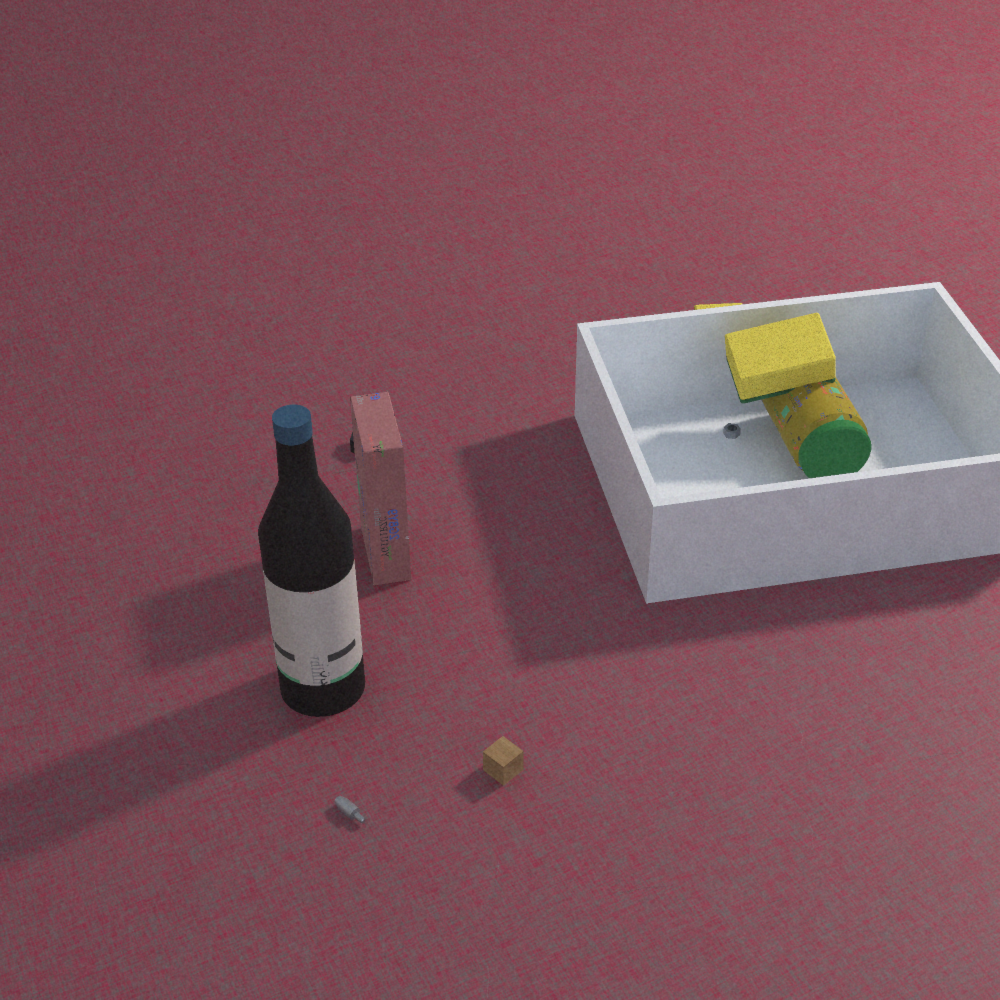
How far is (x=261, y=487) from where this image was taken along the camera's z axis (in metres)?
1.608

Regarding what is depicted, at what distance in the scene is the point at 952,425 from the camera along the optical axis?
1.668m

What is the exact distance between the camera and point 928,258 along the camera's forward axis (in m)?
1.941

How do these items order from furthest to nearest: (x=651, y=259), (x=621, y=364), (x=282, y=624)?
(x=651, y=259)
(x=621, y=364)
(x=282, y=624)

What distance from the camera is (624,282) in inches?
74.94

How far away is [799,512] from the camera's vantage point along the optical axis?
1.435 metres

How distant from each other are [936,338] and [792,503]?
14.58 inches

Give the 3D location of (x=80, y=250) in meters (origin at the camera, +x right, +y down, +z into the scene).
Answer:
(-0.530, -0.315, 1.970)

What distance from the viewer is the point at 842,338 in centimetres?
168.8

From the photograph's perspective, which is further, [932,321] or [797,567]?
[932,321]

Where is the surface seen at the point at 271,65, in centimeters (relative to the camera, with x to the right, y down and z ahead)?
(-34.9, -66.4, 238.2)

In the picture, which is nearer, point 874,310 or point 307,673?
point 307,673

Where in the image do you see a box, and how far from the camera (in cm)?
[381,487], 141.8 cm

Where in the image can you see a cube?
(503,760)

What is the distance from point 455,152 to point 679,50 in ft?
1.550

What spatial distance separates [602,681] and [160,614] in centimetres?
42.0

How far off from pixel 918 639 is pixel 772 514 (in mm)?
177

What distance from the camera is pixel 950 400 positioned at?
1665 millimetres

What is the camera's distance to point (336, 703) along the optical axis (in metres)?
1.360
